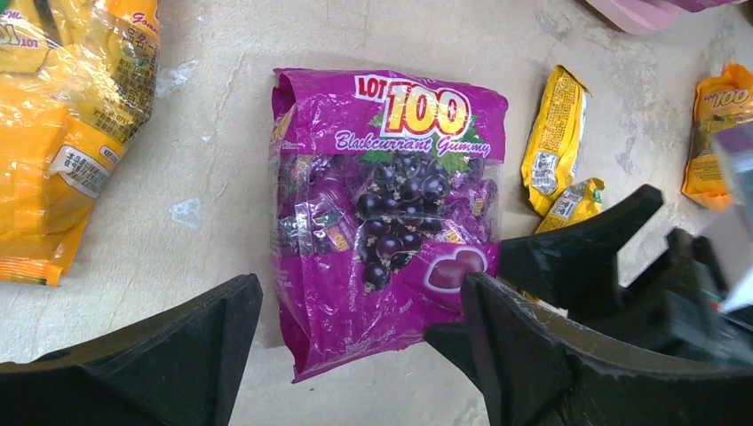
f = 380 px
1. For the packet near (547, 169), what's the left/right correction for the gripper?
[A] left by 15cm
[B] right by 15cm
[B]
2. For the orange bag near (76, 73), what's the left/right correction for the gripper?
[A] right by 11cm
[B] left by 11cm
[B]
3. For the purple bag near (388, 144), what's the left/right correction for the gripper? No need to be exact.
Right by 1cm
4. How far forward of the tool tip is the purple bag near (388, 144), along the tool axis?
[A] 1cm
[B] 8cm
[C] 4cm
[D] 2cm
[B]
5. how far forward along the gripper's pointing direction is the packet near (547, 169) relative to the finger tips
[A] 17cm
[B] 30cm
[A]
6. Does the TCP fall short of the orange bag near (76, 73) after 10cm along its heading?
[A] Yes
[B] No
[B]
